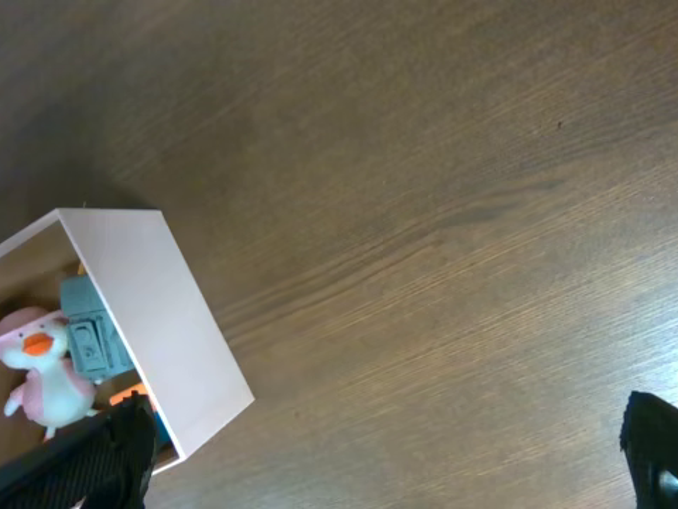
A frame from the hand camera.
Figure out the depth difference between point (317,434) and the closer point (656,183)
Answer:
Around 8.6 centimetres deeper.
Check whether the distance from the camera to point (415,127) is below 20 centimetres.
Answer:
No.
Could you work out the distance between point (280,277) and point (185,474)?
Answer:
Best guess: 20.7 centimetres.
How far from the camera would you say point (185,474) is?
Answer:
The depth is 43.2 centimetres.
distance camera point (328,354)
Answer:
Point (328,354) sits about 38.5 centimetres away.
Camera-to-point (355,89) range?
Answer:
Looks like 36.3 centimetres.
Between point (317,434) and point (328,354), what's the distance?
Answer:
roughly 7.2 centimetres
